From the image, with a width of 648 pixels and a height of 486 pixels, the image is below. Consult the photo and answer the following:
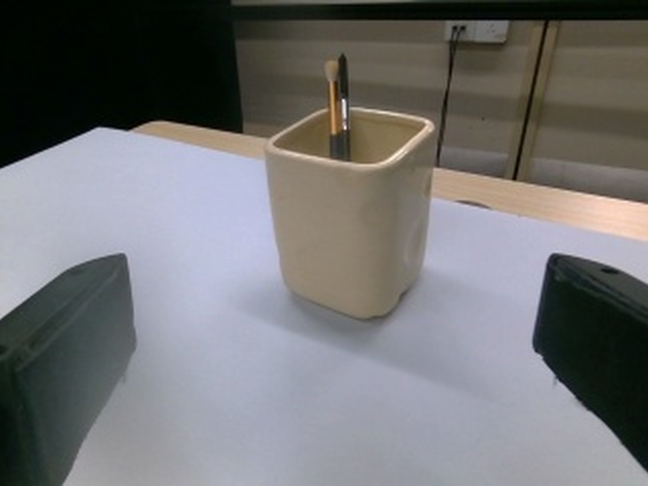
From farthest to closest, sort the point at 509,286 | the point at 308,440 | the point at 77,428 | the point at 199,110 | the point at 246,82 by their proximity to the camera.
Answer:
the point at 246,82
the point at 199,110
the point at 509,286
the point at 308,440
the point at 77,428

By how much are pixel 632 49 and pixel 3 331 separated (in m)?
1.484

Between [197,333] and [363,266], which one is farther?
[197,333]

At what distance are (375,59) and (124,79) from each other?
2.744 feet

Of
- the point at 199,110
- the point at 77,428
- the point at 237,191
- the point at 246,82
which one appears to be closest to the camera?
the point at 77,428

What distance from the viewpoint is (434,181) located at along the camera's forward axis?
483 millimetres

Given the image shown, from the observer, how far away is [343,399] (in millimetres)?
238

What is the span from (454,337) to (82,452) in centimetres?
21.6

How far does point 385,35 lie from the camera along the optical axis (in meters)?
1.418

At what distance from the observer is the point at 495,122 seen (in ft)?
4.679

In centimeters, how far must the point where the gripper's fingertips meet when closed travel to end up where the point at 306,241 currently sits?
15.2

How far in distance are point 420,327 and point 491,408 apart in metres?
0.064

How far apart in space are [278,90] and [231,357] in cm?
160.2

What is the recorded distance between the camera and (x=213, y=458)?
0.698ft

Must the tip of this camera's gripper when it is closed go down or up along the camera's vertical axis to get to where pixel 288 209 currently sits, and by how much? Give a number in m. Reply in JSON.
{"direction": "up", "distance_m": 0.026}

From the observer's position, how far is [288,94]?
5.599 ft

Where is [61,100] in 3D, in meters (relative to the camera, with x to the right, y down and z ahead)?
(-0.771, -0.420, 1.236)

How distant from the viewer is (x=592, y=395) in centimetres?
8.3

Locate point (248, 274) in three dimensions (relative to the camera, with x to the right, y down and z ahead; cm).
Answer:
(-5.8, 2.4, 33.1)

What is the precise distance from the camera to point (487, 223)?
371 mm

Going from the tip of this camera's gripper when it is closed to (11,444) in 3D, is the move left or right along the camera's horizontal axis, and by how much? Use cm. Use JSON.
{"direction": "left", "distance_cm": 4.3}

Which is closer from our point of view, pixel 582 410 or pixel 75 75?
pixel 582 410

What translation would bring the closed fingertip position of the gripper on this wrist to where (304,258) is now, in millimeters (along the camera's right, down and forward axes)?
(-14, 3, 160)

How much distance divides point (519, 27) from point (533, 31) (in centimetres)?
3.9

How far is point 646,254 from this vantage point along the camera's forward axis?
0.329m

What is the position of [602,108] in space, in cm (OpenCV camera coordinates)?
(77.3, -37.6, 127.1)
